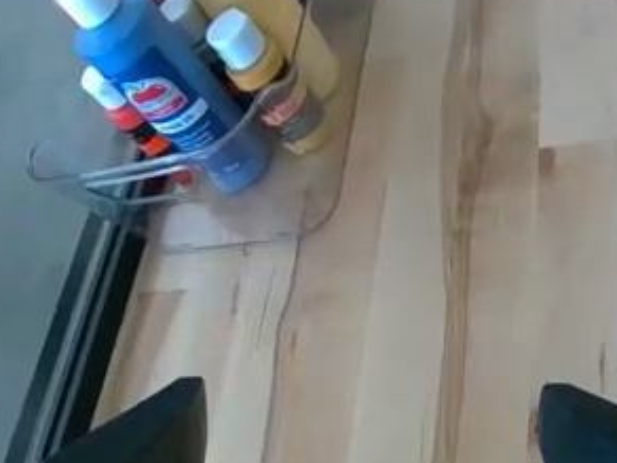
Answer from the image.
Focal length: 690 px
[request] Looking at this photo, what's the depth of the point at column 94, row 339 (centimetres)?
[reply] Roughly 44.6 centimetres
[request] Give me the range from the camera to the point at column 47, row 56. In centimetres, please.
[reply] Roughly 254.3 centimetres
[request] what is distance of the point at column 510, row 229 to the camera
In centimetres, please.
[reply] Roughly 35.8 centimetres
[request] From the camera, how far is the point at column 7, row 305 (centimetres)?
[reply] Roughly 193.5 centimetres
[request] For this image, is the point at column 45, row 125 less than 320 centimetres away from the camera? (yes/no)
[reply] Yes
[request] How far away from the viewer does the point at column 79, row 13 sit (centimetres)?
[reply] Roughly 36.8 centimetres
